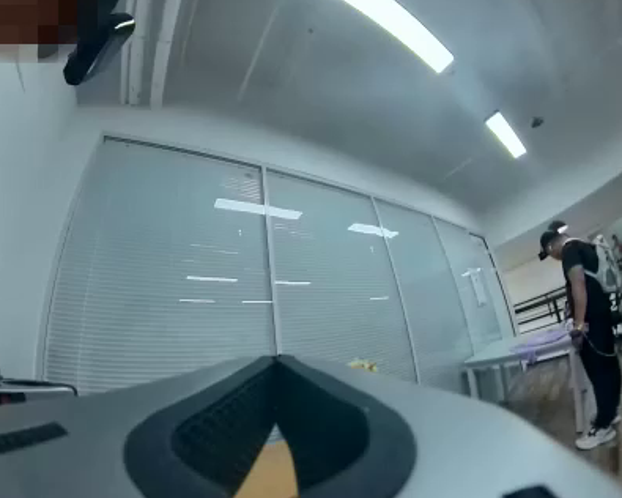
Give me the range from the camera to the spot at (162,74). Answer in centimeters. I'd say 110.8 centimeters.
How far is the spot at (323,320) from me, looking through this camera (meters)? 1.366 meters, roughly.
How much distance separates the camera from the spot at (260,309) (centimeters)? It's about 119.7 centimeters away.
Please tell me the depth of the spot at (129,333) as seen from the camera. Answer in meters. 0.817 meters from the camera.
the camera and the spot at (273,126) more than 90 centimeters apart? Yes
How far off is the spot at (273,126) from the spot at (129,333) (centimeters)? It comes to 184.3 centimeters.
